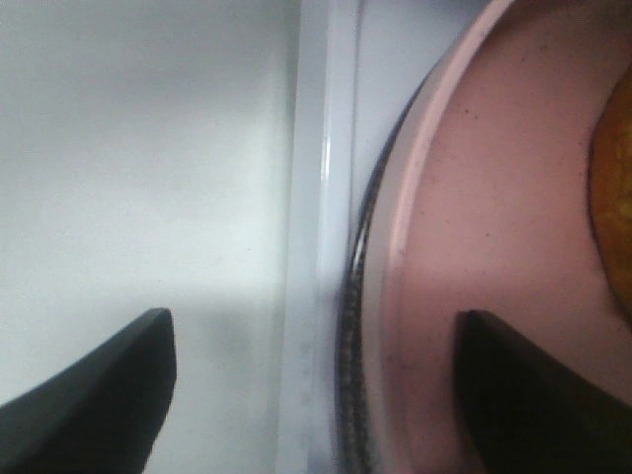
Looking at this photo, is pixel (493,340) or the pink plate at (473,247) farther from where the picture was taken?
The pink plate at (473,247)
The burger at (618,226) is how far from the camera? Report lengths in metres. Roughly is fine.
0.13 m
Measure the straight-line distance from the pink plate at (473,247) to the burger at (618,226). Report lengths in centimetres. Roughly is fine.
4 cm
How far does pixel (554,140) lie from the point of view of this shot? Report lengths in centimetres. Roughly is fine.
13 cm
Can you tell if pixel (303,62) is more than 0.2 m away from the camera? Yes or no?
No
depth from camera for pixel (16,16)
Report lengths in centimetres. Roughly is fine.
15 cm
